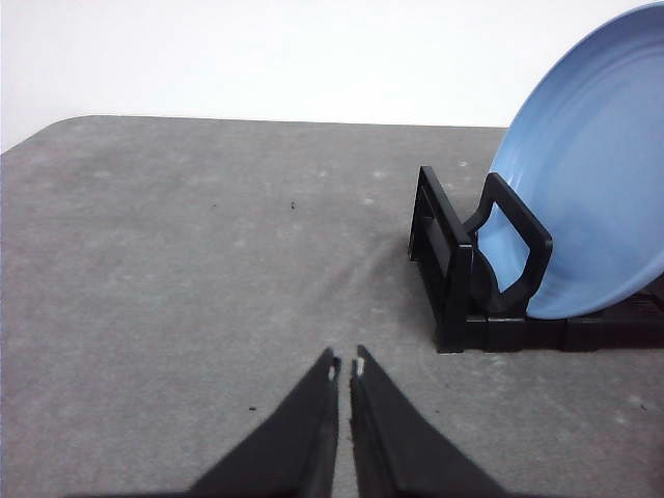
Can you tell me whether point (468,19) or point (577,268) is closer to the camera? point (577,268)
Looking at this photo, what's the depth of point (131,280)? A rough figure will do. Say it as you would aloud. thirty-five centimetres
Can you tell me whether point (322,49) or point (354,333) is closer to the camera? point (354,333)
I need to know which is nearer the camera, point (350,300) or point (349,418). point (349,418)
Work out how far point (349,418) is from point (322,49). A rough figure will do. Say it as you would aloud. sixty-four centimetres
